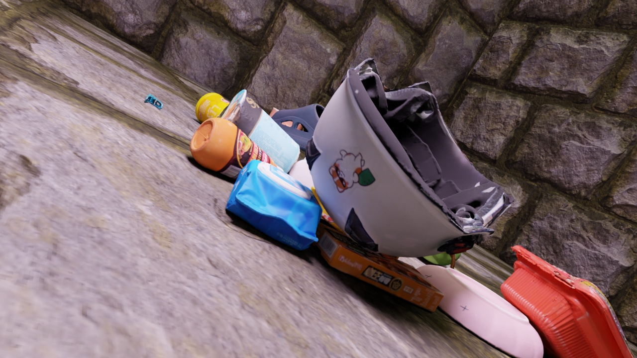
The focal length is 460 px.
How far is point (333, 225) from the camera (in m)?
0.629
